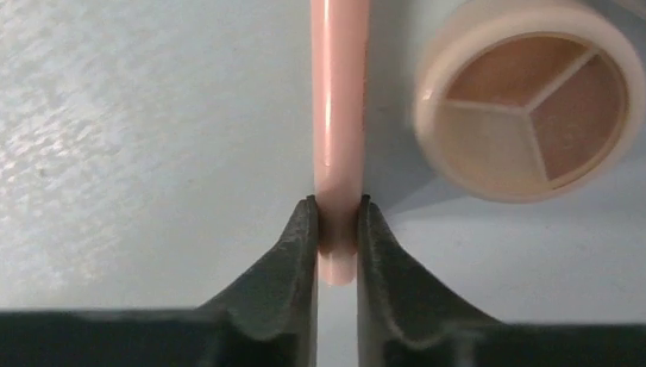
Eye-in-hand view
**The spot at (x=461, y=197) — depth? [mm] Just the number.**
147

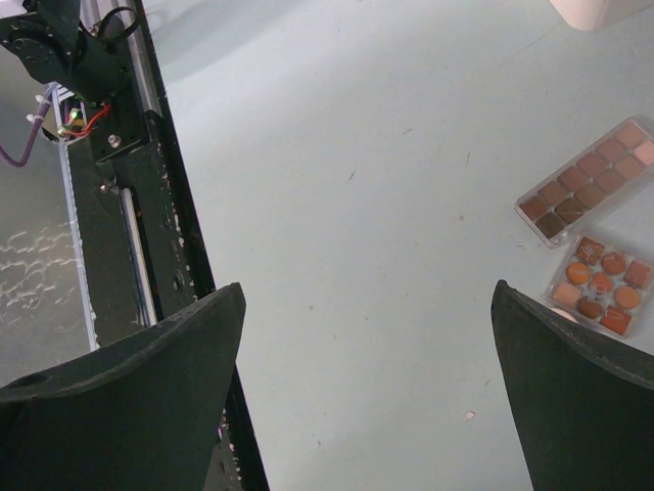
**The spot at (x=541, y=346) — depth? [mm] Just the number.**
102

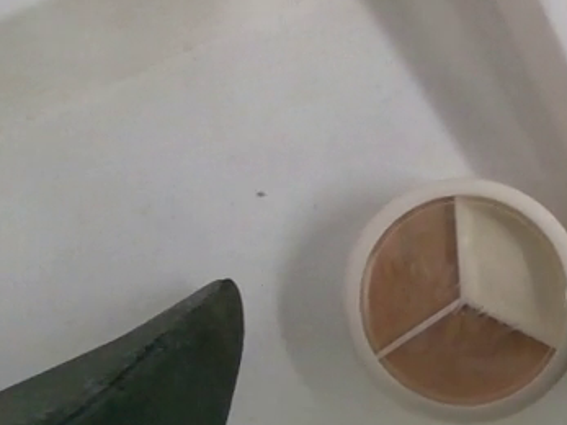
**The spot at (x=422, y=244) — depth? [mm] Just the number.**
138

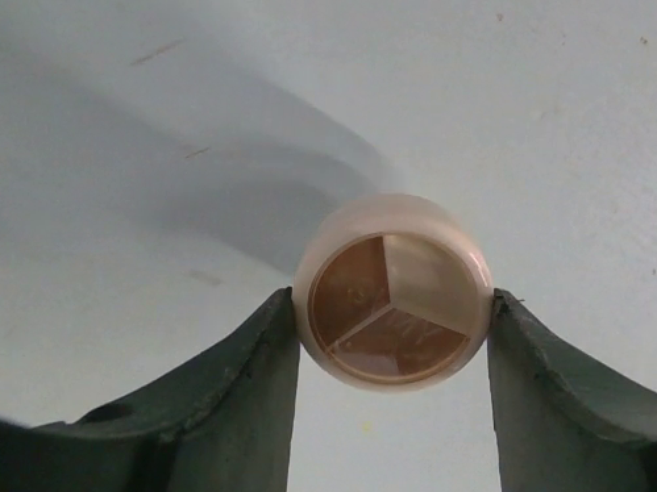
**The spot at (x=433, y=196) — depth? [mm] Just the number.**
165

